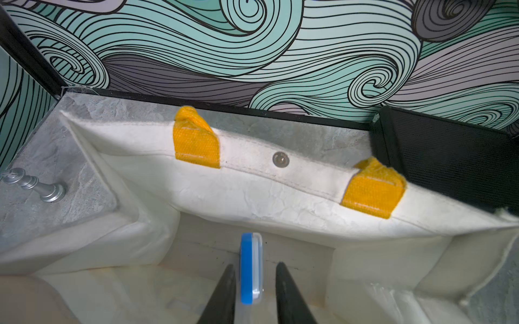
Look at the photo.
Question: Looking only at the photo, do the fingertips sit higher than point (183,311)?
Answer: Yes.

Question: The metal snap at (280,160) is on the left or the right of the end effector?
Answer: From what I can see, right.

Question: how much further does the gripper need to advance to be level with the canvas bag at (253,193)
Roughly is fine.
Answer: 3 inches along the approach axis.

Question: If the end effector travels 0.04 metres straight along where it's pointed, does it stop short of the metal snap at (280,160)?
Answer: yes

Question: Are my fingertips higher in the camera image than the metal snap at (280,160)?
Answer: No.

